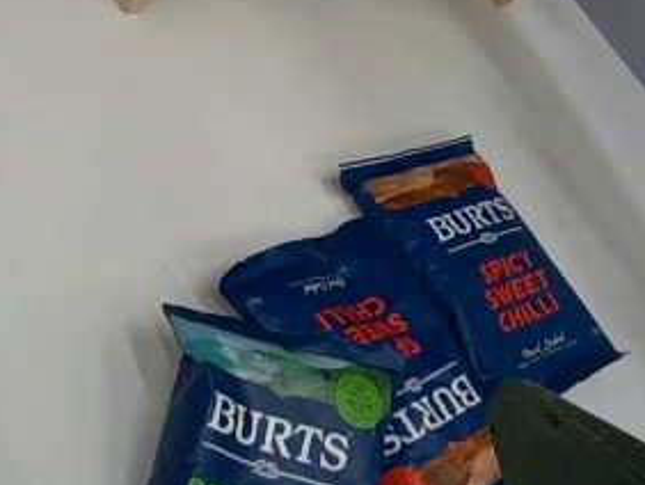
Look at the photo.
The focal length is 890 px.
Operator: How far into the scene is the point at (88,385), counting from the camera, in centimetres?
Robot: I'd estimate 44 centimetres.
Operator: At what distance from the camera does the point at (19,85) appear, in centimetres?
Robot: Roughly 53 centimetres from the viewpoint.
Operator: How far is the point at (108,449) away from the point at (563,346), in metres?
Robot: 0.31 metres or so.
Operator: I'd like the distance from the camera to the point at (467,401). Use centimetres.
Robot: Its depth is about 51 centimetres.
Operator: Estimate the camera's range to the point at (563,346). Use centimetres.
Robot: Estimated at 60 centimetres.
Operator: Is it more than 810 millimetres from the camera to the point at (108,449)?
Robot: Nope
